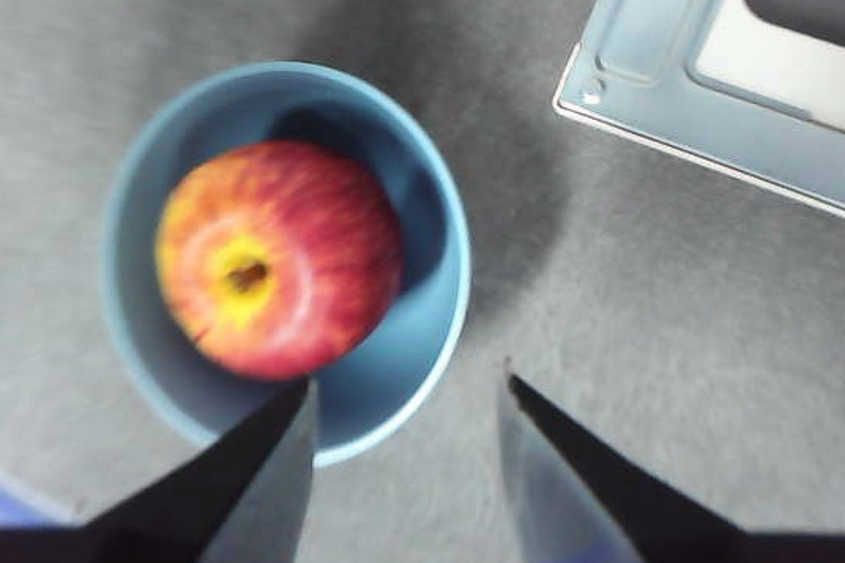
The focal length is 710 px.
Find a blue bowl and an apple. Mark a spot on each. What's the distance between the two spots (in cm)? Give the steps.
Blue bowl: pixel (377, 384), depth ≈ 23.5 cm
Apple: pixel (279, 256), depth ≈ 20.1 cm
Gap across the image ≈ 5.0 cm
Depth gap = 23.5 - 20.1 = 3.4 cm
Straight-line distance = sqrt(gap across the image^2 + depth gap^2) = sqrt(5.0^2 + 3.4^2) = 6.0 cm
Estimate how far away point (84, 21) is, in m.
0.293
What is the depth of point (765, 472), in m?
0.232
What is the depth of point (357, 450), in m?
0.208
